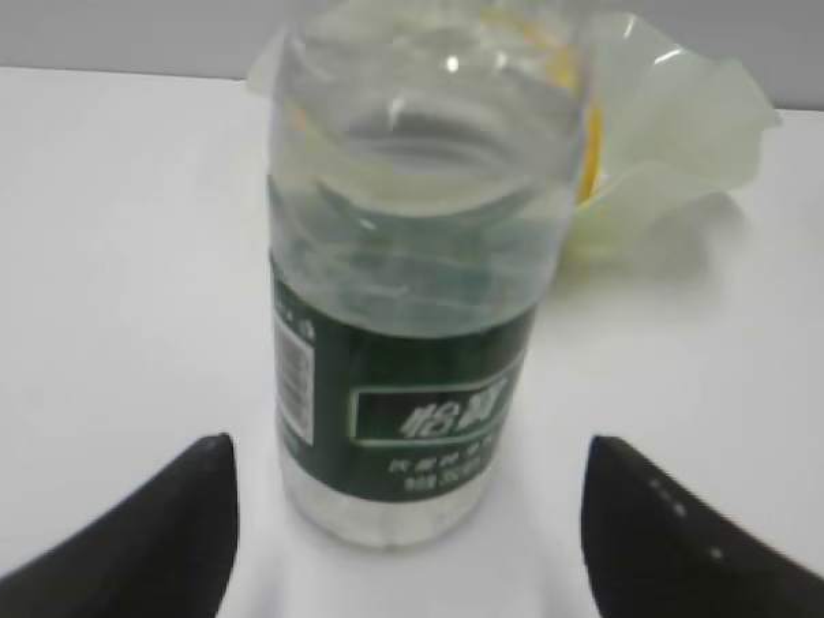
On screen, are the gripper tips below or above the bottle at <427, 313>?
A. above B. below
B
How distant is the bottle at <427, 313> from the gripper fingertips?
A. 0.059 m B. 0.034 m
B
